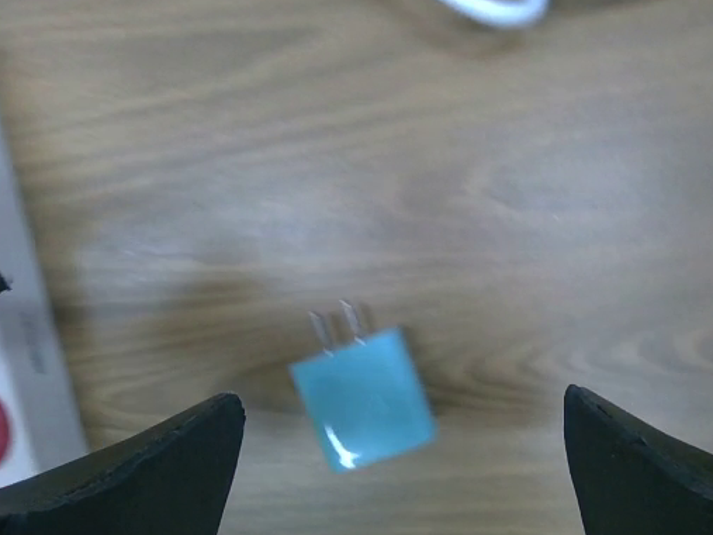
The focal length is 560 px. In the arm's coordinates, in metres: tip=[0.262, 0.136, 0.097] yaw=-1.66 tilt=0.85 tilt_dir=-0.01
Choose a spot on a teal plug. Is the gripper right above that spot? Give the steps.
Teal plug: at (363, 394)
Going straight down, the gripper lands at: (419, 381)
Gap right in the picture: about -0.020 m
Gap up in the picture: about -0.005 m
Picture right, in the arm's axes = (cos(yaw), sin(yaw)) = (cos(-1.66), sin(-1.66)) = (-0.089, -0.996)
Picture up, in the arm's axes = (-sin(yaw), cos(yaw)) = (0.996, -0.089)
Move = gap right * picture right + gap up * picture up = -0.020 * (-0.089, -0.996) + (-0.005) * (0.996, -0.089) = (-0.003, 0.020) m
Goal = tip + move = (0.262, 0.136) + (-0.003, 0.020) = (0.259, 0.156) m
Distance to move = sqrt((-0.003)^2 + 0.020^2) = 0.02022 m
Lined up (within 0.02 m)? 0.02022 >= 0.02, so no
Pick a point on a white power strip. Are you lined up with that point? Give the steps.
White power strip: at (26, 430)
Going straight down, the gripper lands at: (419, 381)
Gap right in the picture: about -0.148 m
Gap up in the picture: about -0.017 m
Picture right, in the arm's axes = (cos(yaw), sin(yaw)) = (cos(-1.66), sin(-1.66)) = (-0.089, -0.996)
Picture up, in the arm's axes = (-sin(yaw), cos(yaw)) = (0.996, -0.089)
Move = gap right * picture right + gap up * picture up = -0.148 * (-0.089, -0.996) + (-0.017) * (0.996, -0.089) = (-0.004, 0.149) m
Goal = tip + move = (0.262, 0.136) + (-0.004, 0.149) = (0.258, 0.285) m
Distance to move = sqrt((-0.004)^2 + 0.149^2) = 0.149 m
Lined up (within 0.02 m)? 0.149 >= 0.02, so no
